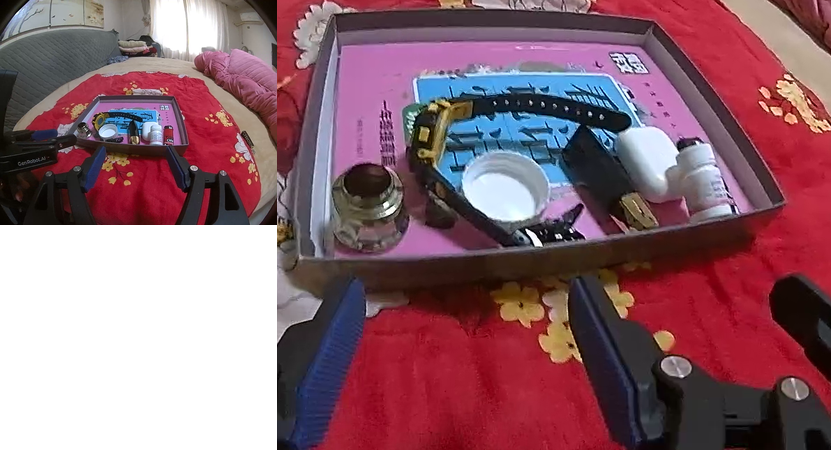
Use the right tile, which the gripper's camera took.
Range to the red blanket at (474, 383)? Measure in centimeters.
The camera is 19.1 cm from the red blanket at (474, 383).

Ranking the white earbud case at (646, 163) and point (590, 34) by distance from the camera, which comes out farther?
Point (590, 34) is the more distant one.

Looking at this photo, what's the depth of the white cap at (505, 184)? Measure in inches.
9.7 in from the camera.

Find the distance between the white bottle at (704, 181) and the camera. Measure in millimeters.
Around 245 mm.

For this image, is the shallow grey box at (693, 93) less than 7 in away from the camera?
No

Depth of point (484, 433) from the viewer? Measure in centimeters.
Around 17.8 cm.

